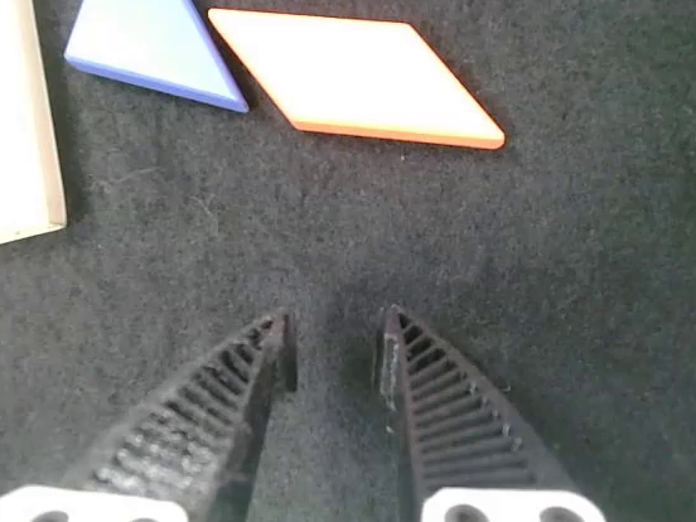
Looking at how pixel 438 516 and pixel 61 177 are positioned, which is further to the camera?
pixel 61 177

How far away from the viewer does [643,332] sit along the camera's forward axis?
0.129 m

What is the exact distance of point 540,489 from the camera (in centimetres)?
8.3

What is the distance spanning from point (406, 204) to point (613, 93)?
2.06 inches

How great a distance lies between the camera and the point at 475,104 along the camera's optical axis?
131 mm

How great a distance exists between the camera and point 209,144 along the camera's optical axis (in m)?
0.142

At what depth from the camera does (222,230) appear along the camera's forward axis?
14.1 cm

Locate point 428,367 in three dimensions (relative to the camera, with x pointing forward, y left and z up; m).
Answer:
(0.110, -0.015, -0.020)

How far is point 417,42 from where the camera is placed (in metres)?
0.134

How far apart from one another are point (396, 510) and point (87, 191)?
10.9 centimetres

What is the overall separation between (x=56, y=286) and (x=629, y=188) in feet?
0.462

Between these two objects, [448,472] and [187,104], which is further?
[187,104]

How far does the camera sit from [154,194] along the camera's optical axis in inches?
5.66

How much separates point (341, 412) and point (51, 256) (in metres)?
0.084

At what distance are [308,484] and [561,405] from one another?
0.061 metres

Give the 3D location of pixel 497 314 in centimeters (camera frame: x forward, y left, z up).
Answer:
(13.3, -3.4, -1.2)

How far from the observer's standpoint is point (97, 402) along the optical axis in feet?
0.472

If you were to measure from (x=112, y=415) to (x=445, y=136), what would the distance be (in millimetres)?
106

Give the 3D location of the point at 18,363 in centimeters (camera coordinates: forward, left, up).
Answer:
(14.7, 8.5, -2.6)

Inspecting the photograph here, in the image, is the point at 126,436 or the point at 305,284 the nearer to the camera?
the point at 126,436

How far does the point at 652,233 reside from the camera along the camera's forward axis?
0.129 meters
